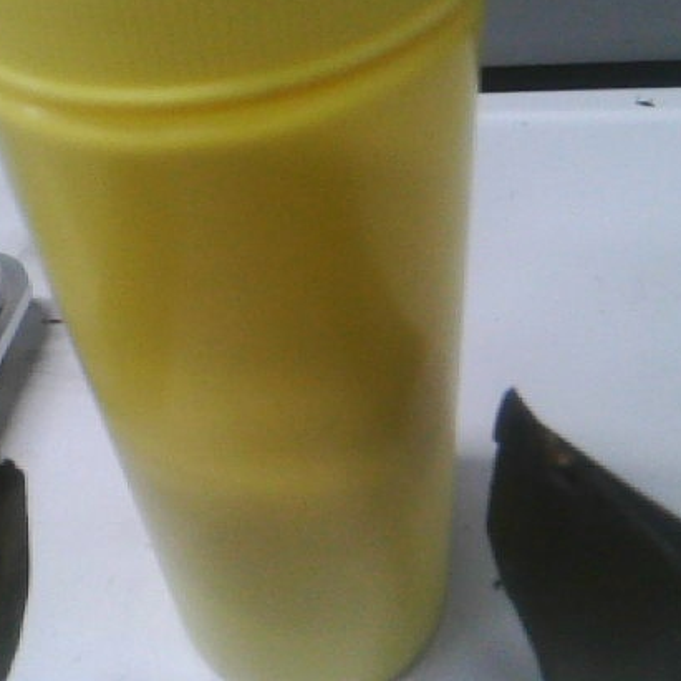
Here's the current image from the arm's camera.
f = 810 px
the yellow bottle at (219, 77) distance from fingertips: 6.3 cm
